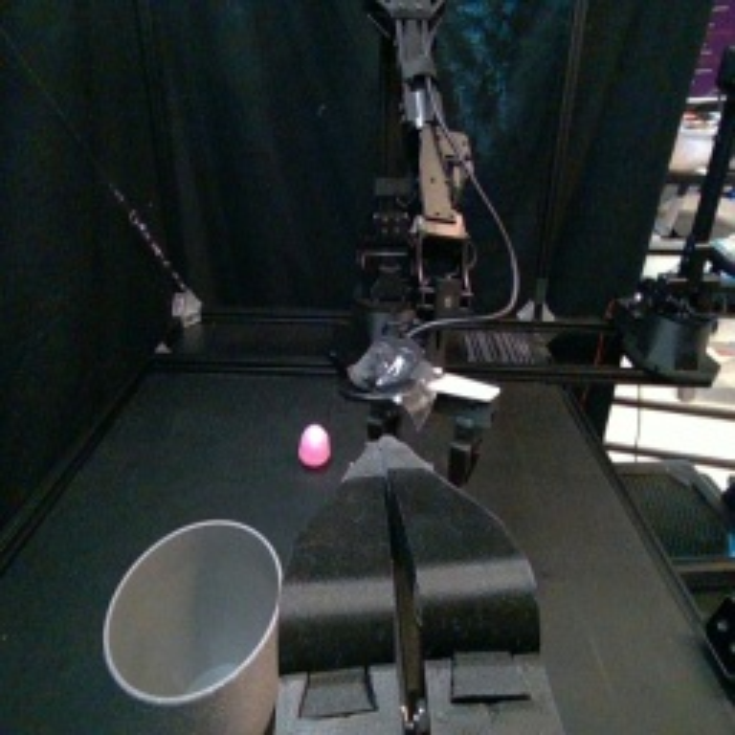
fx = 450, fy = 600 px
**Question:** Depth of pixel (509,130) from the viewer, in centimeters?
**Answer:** Approx. 95.6 cm

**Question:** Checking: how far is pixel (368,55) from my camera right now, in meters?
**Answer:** Approx. 0.916 m

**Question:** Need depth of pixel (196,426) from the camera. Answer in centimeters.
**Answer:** Approx. 74.0 cm

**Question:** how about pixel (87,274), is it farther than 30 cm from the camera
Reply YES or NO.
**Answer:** YES

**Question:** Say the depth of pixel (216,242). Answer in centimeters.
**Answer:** Approx. 106.2 cm

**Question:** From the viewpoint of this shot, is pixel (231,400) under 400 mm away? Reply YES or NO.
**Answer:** NO

